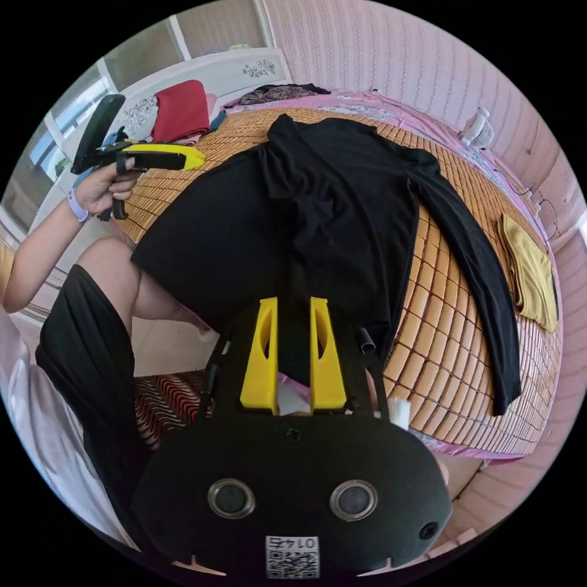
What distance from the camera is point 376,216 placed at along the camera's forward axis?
0.218 meters

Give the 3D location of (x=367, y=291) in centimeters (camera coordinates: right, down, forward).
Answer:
(8.4, -0.7, 18.6)

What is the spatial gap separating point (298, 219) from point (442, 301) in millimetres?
225

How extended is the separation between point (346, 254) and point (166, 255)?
0.279m

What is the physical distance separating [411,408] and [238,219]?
0.341m

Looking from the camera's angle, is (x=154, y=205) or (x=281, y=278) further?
(x=154, y=205)

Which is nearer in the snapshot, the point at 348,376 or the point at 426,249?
the point at 348,376

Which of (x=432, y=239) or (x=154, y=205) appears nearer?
(x=432, y=239)

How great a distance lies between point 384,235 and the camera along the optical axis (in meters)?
0.207

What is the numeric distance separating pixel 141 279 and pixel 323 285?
384mm

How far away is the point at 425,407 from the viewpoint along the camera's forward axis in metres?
0.144

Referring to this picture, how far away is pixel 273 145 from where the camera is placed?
0.962 feet

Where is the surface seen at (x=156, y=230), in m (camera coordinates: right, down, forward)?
(-0.267, -0.130, 0.252)

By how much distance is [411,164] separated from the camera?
0.871 feet

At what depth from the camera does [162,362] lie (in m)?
0.797

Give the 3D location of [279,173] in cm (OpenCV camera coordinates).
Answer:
(-2.6, -22.2, 25.7)

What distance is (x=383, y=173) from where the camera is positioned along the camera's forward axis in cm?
25.2

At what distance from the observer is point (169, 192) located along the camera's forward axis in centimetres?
31.3

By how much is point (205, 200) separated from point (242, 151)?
0.169m

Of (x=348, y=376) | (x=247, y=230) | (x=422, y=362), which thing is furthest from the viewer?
(x=247, y=230)

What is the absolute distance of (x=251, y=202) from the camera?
0.791 feet

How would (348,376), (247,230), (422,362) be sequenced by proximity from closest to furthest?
(348,376)
(422,362)
(247,230)

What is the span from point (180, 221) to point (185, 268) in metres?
0.105
